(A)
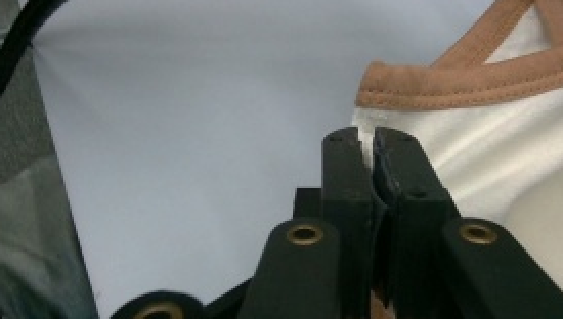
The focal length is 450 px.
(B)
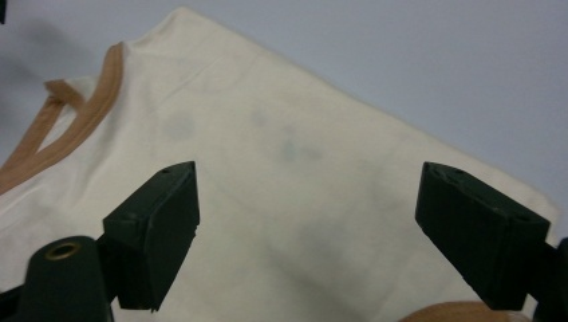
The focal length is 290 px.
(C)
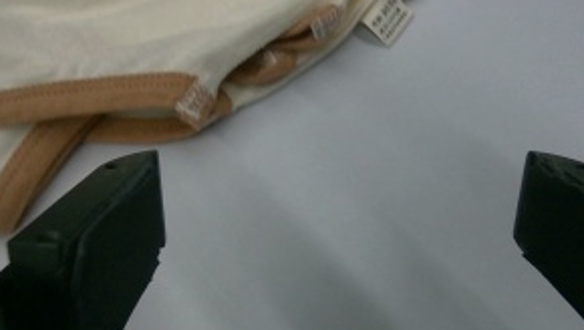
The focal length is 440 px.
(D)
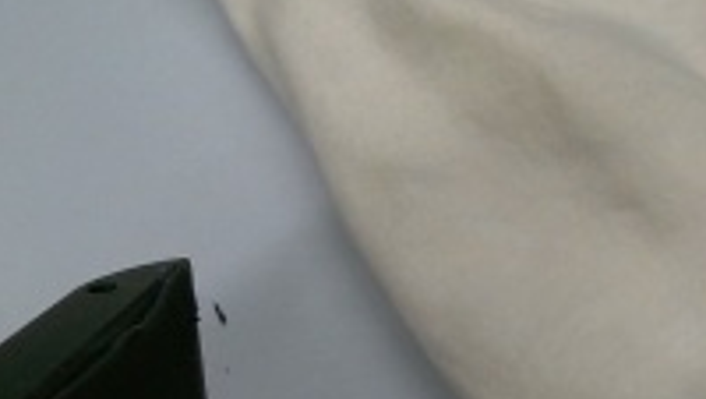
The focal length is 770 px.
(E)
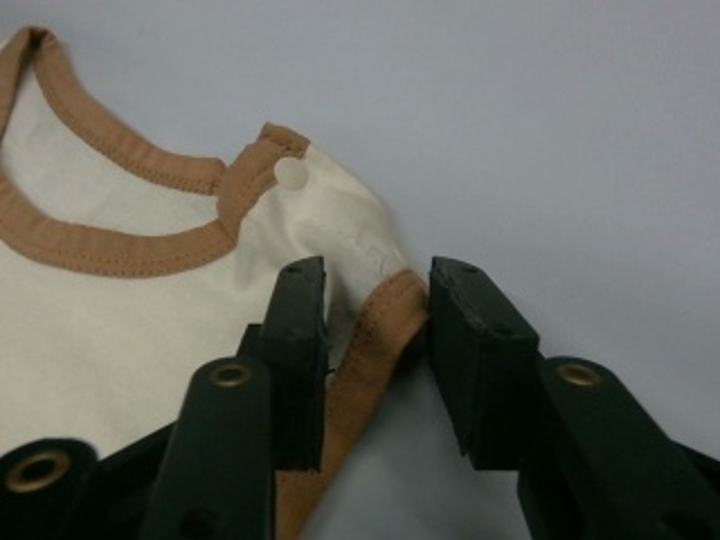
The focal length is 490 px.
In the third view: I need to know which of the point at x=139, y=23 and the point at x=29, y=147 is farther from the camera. It would be the point at x=139, y=23.
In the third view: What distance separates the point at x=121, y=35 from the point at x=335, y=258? It comes to 5.0 inches.
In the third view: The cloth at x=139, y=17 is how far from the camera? About 7.2 inches.
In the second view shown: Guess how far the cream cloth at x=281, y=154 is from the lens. It's roughly 6.8 inches from the lens.
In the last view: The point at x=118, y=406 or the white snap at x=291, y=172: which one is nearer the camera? It's the point at x=118, y=406.
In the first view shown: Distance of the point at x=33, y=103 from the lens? 43.5 inches.
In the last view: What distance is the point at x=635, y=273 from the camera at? Its depth is about 4.6 inches.
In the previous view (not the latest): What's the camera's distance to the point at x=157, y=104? It's 6.9 inches away.
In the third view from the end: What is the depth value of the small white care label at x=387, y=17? About 6.5 inches.
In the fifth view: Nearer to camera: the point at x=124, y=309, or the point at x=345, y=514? I'd say the point at x=345, y=514.
